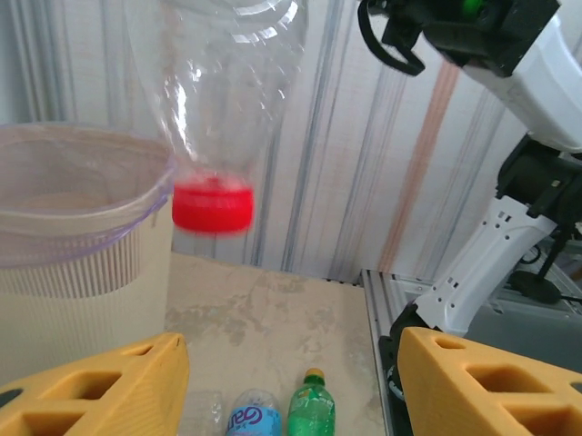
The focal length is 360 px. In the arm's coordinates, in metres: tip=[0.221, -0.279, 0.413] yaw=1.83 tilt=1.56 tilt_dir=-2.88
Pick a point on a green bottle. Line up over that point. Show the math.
Green bottle: at (312, 408)
Going straight down, the gripper lands: below the picture
Offset right in the picture ≈ 0.074 m
Offset up in the picture ≈ 0.225 m
Picture right, in the arm's axes = (cos(yaw), sin(yaw)) = (cos(1.83), sin(1.83)) = (-0.256, 0.967)
Picture up, in the arm's axes = (-sin(yaw), cos(yaw)) = (-0.967, -0.256)
Move = offset right × picture right + offset up × picture up = 0.074 × (-0.256, 0.967) + 0.225 × (-0.967, -0.256) = (-0.237, 0.014) m
Goal = tip + move = (0.221, -0.279) + (-0.237, 0.014) = (-0.016, -0.265) m
Distance to move = √((-0.237)² + 0.014²) = 0.237 m
Lined up before the move (within 0.02 m)? 0.237 ≥ 0.02, so no
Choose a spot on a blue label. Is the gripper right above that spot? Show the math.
Blue label: at (249, 420)
Going straight down, the gripper lands: below the picture
Offset right in the picture ≈ -0.004 m
Offset up in the picture ≈ 0.202 m
Picture right, in the arm's axes = (cos(yaw), sin(yaw)) = (cos(1.83), sin(1.83)) = (-0.256, 0.967)
Picture up, in the arm's axes = (-sin(yaw), cos(yaw)) = (-0.967, -0.256)
Move = offset right × picture right + offset up × picture up = -0.004 × (-0.256, 0.967) + 0.202 × (-0.967, -0.256) = (-0.194, -0.056) m
Goal = tip + move = (0.221, -0.279) + (-0.194, -0.056) = (0.027, -0.335) m
Distance to move = √((-0.194)² + (-0.056)²) = 0.202 m
Lined up (within 0.02 m)? 0.202 ≥ 0.02, so no
